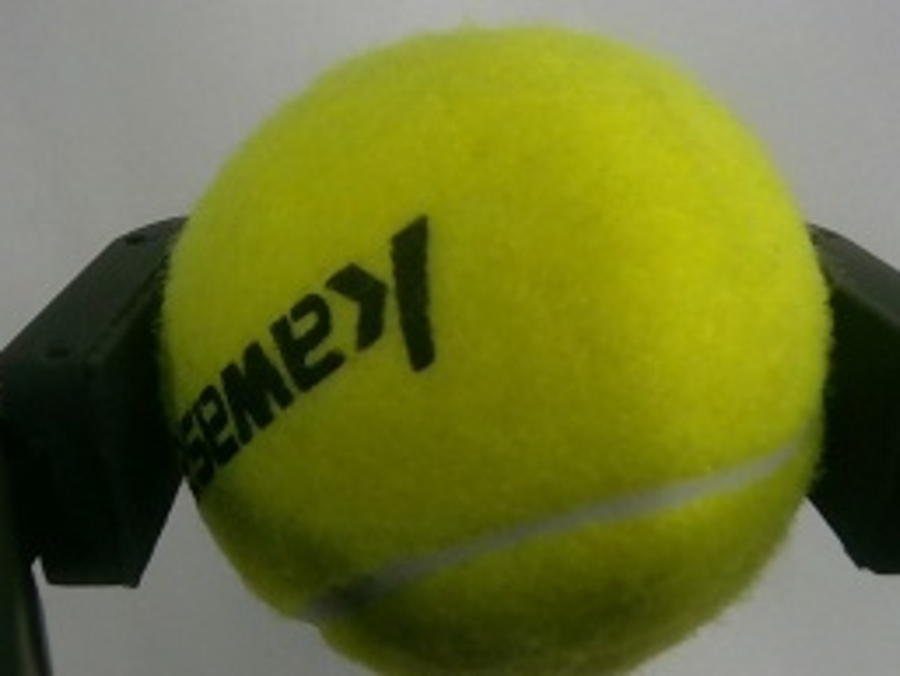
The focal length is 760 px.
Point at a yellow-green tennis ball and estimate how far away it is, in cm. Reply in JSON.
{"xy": [495, 309], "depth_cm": 6.0}
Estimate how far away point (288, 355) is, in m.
0.066
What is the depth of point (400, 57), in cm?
7.3
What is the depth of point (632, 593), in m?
0.062
